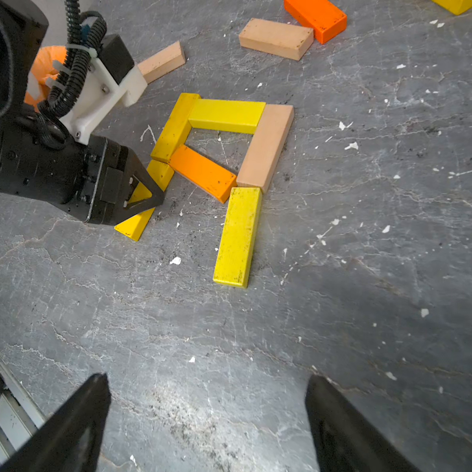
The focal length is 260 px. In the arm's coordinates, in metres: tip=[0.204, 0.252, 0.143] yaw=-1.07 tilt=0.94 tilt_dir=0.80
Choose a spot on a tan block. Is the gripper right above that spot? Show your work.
Tan block: at (270, 136)
Going straight down, the gripper lands at: (274, 375)
Offset right in the picture: about 0.017 m
Offset up in the picture: about 0.204 m
Picture right, in the arm's axes = (cos(yaw), sin(yaw)) = (cos(-1.07), sin(-1.07)) = (0.480, -0.877)
Picture up, in the arm's axes = (-sin(yaw), cos(yaw)) = (0.877, 0.480)
Move = offset right * picture right + offset up * picture up = 0.017 * (0.480, -0.877) + 0.204 * (0.877, 0.480) = (0.187, 0.083) m
Goal = tip + move = (0.204, 0.252) + (0.187, 0.083) = (0.391, 0.335) m
Distance to move = sqrt(0.187^2 + 0.083^2) = 0.205 m
Lined up (within 0.02 m)? 0.205 >= 0.02, so no
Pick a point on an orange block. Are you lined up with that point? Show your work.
Orange block: at (205, 172)
Going straight down, the gripper lands at: (274, 375)
Offset right in the picture: about -0.055 m
Offset up in the picture: about 0.182 m
Picture right, in the arm's axes = (cos(yaw), sin(yaw)) = (cos(-1.07), sin(-1.07)) = (0.480, -0.877)
Picture up, in the arm's axes = (-sin(yaw), cos(yaw)) = (0.877, 0.480)
Move = offset right * picture right + offset up * picture up = -0.055 * (0.480, -0.877) + 0.182 * (0.877, 0.480) = (0.133, 0.136) m
Goal = tip + move = (0.204, 0.252) + (0.133, 0.136) = (0.337, 0.388) m
Distance to move = sqrt(0.133^2 + 0.136^2) = 0.190 m
Lined up (within 0.02 m)? 0.190 >= 0.02, so no
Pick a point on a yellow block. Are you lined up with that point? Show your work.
Yellow block: at (241, 220)
Going straight down, the gripper lands at: (274, 375)
Offset right in the picture: about -0.017 m
Offset up in the picture: about 0.122 m
Picture right, in the arm's axes = (cos(yaw), sin(yaw)) = (cos(-1.07), sin(-1.07)) = (0.480, -0.877)
Picture up, in the arm's axes = (-sin(yaw), cos(yaw)) = (0.877, 0.480)
Move = offset right * picture right + offset up * picture up = -0.017 * (0.480, -0.877) + 0.122 * (0.877, 0.480) = (0.099, 0.073) m
Goal = tip + move = (0.204, 0.252) + (0.099, 0.073) = (0.303, 0.325) m
Distance to move = sqrt(0.099^2 + 0.073^2) = 0.123 m
Lined up (within 0.02 m)? 0.123 >= 0.02, so no
